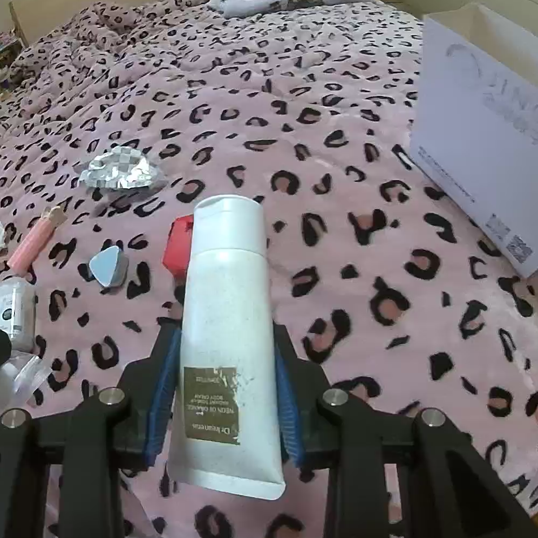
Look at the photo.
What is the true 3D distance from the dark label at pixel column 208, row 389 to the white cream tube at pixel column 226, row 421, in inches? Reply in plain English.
The white cream tube at pixel column 226, row 421 lies at a distance from the dark label at pixel column 208, row 389 of about 0.4 inches.

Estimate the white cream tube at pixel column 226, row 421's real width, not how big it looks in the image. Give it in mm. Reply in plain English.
Edge to edge, the white cream tube at pixel column 226, row 421 spans 30 millimeters.

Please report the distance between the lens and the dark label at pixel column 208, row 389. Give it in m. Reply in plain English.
The dark label at pixel column 208, row 389 sits 0.094 meters from the camera.

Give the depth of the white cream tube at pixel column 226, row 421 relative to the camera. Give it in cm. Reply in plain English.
The camera is separated from the white cream tube at pixel column 226, row 421 by 8.9 centimeters.

